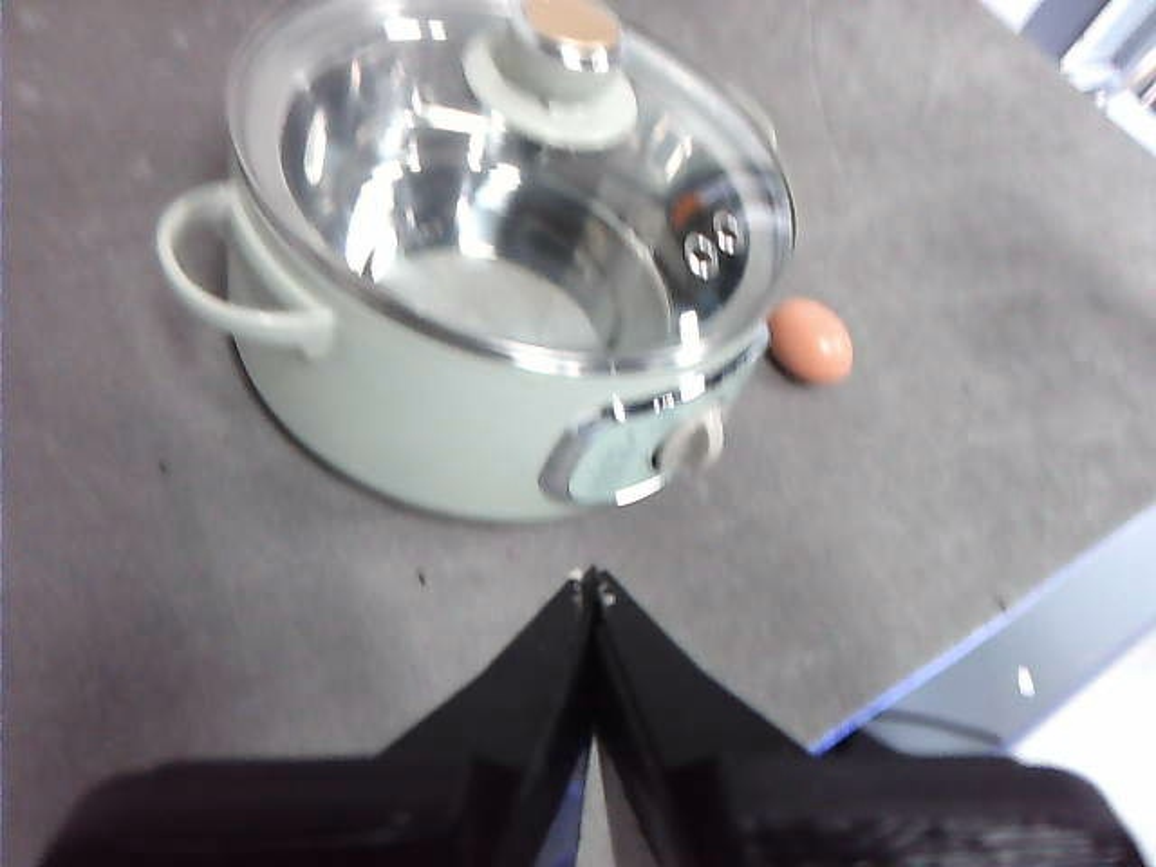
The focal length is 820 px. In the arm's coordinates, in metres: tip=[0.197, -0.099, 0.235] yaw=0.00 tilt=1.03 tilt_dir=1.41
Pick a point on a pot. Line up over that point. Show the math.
Pot: pixel (508, 230)
Spot straight below the gripper: (430, 865)
Offset right in the picture: about 0.002 m
Offset up in the picture: about 0.321 m
Picture right, in the arm's axes = (cos(yaw), sin(yaw)) = (cos(0.00), sin(0.00)) = (1.000, 0.000)
Picture up, in the arm's axes = (-sin(yaw), cos(yaw)) = (0.000, 1.000)
Move = offset right * picture right + offset up * picture up = 0.002 * (1.000, 0.000) + 0.321 * (0.000, 1.000) = (0.002, 0.321) m
New position = tip + move = (0.197, -0.099) + (0.002, 0.321) = (0.199, 0.222) m
Length of the move = sqrt(0.002^2 + 0.321^2) = 0.321 m
Lined up already (within 0.02 m)? 0.321 >= 0.02, so no
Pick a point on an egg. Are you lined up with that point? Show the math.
Egg: pixel (813, 351)
Spot straight below the gripper: (430, 865)
Offset right in the picture: about 0.196 m
Offset up in the picture: about 0.285 m
Picture right, in the arm's axes = (cos(yaw), sin(yaw)) = (cos(0.00), sin(0.00)) = (1.000, 0.000)
Picture up, in the arm's axes = (-sin(yaw), cos(yaw)) = (0.000, 1.000)
Move = offset right * picture right + offset up * picture up = 0.196 * (1.000, 0.000) + 0.285 * (0.000, 1.000) = (0.196, 0.285) m
New position = tip + move = (0.197, -0.099) + (0.196, 0.285) = (0.393, 0.186) m
Length of the move = sqrt(0.196^2 + 0.285^2) = 0.346 m
Lined up (within 0.02 m)? 0.346 >= 0.02, so no
